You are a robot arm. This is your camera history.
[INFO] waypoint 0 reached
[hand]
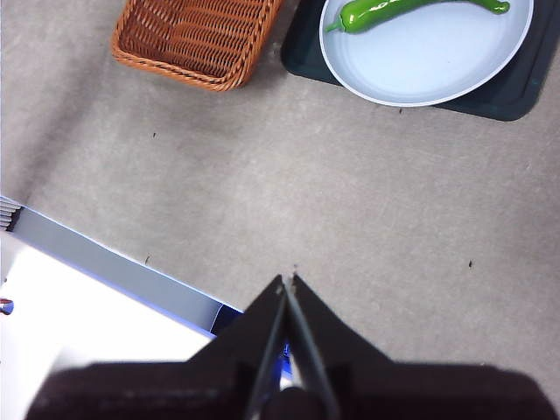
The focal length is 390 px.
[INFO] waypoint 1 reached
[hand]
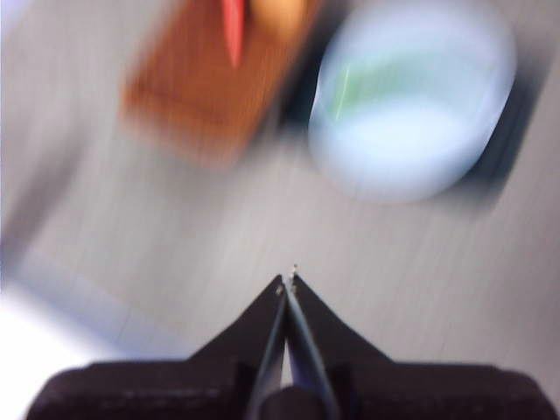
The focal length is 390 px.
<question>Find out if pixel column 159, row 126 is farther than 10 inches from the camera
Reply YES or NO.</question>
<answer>YES</answer>
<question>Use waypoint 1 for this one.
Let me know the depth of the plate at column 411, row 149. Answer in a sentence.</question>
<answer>Its depth is about 17.4 inches.</answer>
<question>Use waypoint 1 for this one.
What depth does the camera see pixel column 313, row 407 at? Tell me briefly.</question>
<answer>Roughly 2.9 inches from the viewpoint.</answer>
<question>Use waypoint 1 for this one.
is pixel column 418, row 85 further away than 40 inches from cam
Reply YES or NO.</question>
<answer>NO</answer>
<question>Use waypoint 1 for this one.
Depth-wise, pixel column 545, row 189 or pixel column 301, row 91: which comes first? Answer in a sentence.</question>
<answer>Pixel column 545, row 189 is in front.</answer>
